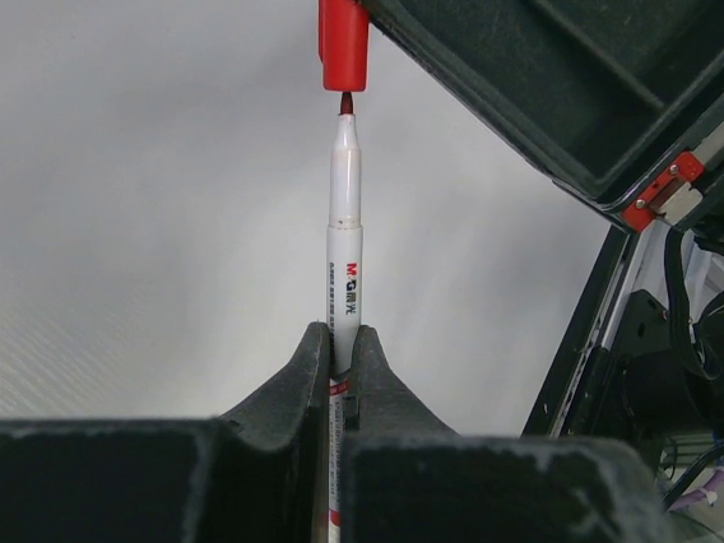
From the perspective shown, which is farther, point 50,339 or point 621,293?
point 621,293

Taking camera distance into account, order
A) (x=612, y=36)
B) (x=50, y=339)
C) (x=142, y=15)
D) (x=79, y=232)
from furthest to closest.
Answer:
1. (x=142, y=15)
2. (x=79, y=232)
3. (x=50, y=339)
4. (x=612, y=36)

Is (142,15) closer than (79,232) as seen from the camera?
No

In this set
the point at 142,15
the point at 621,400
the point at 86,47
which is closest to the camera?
the point at 86,47

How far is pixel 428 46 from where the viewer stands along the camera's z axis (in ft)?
0.367

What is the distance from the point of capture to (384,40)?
17.42 inches

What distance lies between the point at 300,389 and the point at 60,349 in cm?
21.8

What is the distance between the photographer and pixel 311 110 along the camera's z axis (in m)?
0.380

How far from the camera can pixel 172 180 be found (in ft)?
1.034

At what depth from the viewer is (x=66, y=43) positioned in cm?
31.8

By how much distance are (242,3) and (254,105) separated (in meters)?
0.096

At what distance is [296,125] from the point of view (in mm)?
369

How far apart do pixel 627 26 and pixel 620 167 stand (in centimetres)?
3.2

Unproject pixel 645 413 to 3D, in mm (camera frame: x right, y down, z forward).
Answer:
(216, 108, 373)

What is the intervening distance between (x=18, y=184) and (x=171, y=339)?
12.1 cm

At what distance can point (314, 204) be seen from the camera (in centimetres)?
35.1

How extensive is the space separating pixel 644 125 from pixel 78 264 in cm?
27.6

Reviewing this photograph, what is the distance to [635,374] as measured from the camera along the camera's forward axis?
38.5cm

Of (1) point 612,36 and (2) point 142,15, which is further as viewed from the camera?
(2) point 142,15

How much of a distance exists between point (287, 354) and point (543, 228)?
26.2 centimetres

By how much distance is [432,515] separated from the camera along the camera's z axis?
3.0 cm

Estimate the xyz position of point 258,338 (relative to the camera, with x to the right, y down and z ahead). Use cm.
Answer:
(-6.3, 4.0, 30.1)

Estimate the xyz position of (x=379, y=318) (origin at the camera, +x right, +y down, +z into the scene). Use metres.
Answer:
(0.012, 0.032, 0.340)
